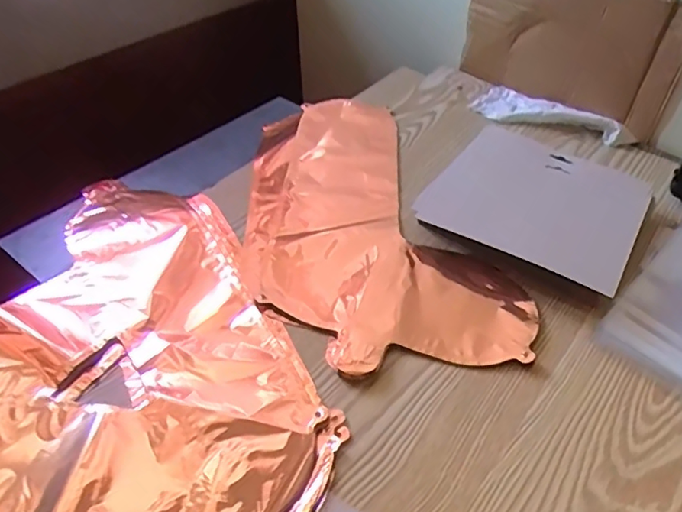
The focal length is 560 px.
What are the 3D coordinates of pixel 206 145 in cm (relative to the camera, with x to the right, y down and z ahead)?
(-18.0, -14.9, 76.4)

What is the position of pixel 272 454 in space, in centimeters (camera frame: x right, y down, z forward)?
(-4.8, 14.0, 39.6)

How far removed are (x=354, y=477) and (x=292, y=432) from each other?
2.18 inches

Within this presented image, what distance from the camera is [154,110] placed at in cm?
87.6

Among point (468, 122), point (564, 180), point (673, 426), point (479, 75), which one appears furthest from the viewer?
point (479, 75)

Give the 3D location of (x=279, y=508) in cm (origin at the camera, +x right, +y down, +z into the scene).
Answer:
(-4.0, 16.7, 37.1)

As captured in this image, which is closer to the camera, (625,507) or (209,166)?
(625,507)

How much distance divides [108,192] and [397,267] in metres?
0.340

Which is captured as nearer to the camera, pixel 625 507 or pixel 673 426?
pixel 625 507

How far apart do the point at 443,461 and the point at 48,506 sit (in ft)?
0.872

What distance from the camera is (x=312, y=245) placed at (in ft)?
1.824

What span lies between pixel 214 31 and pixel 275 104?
21.0 cm

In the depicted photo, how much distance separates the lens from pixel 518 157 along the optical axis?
2.001 feet

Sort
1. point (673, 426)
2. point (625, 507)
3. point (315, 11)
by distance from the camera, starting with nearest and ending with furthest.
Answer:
1. point (625, 507)
2. point (673, 426)
3. point (315, 11)

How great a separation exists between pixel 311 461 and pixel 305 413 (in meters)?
0.036

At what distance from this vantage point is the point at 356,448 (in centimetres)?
40.6

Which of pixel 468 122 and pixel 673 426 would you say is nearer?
pixel 673 426

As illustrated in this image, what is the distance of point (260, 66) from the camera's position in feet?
3.407

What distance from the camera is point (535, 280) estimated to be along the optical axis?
0.526 m

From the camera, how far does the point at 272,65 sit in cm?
106.4

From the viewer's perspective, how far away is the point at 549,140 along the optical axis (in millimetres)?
709

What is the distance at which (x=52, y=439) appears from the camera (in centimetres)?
41.6

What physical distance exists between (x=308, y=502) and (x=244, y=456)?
5.5 cm
